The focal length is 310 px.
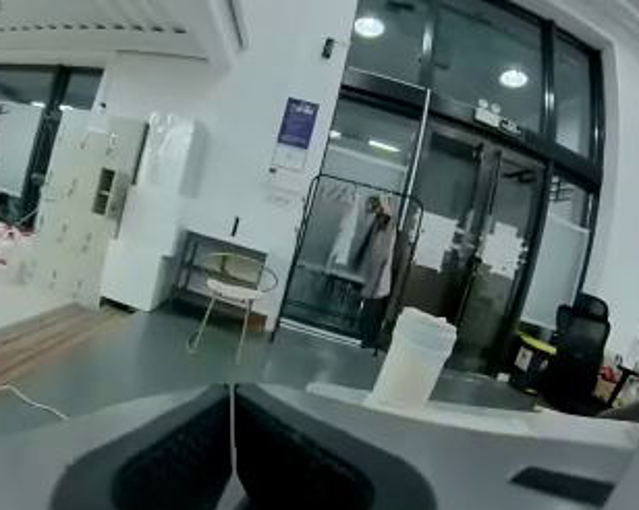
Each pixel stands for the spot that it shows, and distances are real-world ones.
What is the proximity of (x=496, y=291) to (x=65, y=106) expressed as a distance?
5340 millimetres

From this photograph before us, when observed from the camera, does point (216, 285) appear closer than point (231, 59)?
Yes

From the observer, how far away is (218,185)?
262.0cm

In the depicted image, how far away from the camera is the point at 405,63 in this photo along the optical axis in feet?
10.051

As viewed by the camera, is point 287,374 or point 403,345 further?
point 287,374

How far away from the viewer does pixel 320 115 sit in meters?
2.704

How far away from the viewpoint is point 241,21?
2.138 meters

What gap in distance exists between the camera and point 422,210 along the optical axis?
10.152ft

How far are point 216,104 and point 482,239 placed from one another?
2976mm

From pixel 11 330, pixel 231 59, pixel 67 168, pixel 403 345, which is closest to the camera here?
pixel 403 345

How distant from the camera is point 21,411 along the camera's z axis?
881 millimetres

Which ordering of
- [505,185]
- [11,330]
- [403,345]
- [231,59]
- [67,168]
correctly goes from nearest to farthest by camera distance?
[403,345]
[11,330]
[67,168]
[231,59]
[505,185]

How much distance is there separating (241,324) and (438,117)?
110.75 inches

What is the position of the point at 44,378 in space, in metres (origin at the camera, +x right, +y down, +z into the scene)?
(-1.315, 0.665, 1.123)

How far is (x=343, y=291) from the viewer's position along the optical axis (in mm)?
3144

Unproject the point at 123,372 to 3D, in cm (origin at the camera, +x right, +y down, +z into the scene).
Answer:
(-105.1, 68.7, 146.7)

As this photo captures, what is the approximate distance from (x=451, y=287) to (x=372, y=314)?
89.4 cm

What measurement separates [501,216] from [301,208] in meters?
2.189

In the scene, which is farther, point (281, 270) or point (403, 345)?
point (281, 270)

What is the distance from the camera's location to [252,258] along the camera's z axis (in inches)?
97.04

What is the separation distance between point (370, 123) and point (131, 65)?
2466mm

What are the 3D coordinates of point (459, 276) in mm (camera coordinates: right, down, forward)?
(1466, 232, 3327)

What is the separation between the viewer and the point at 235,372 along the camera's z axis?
6.230 feet
